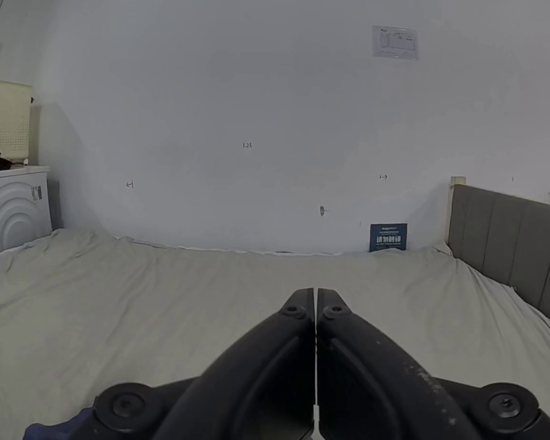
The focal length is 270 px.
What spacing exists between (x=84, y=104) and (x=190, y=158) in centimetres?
80.3

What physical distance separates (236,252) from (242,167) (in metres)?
0.38

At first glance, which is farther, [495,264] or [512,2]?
[512,2]

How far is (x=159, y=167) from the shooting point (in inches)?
49.61

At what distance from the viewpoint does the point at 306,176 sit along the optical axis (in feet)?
3.85

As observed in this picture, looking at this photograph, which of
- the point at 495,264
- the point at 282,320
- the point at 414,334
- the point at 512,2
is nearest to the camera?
the point at 282,320

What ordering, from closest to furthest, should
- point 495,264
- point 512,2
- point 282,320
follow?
point 282,320
point 495,264
point 512,2

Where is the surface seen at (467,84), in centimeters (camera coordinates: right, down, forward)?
(91.4, -62.8, 96.1)

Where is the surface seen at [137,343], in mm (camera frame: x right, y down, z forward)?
(-317, 288, 546)

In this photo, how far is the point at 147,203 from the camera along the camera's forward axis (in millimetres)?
1313

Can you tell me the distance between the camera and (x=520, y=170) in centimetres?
101.2

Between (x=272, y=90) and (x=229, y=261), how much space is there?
743 millimetres

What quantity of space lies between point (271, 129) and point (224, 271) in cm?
62.7

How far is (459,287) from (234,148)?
40.96 inches

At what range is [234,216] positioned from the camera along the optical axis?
1.26 m

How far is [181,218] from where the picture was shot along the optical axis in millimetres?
1301

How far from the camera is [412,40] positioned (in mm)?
953

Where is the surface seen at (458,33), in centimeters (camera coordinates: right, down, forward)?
(88.3, -90.0, 89.9)

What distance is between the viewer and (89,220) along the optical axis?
4.598 ft

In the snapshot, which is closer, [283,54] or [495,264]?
[495,264]

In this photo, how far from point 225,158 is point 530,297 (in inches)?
49.06

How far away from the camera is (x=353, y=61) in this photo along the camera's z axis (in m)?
1.02

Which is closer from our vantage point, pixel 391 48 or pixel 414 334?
pixel 414 334
